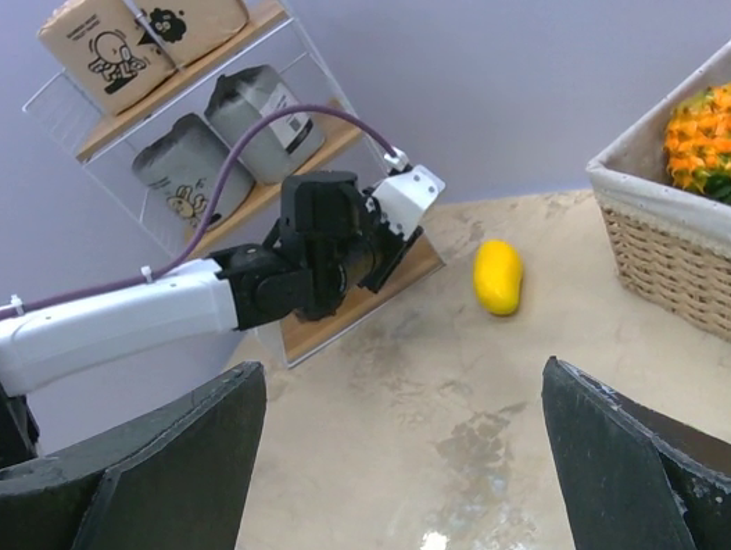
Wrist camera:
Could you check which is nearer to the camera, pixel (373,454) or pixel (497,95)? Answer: pixel (373,454)
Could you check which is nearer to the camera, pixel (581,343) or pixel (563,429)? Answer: pixel (563,429)
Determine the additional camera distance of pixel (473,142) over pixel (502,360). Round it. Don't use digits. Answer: nineteen centimetres
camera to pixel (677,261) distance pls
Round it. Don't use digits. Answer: fifty centimetres
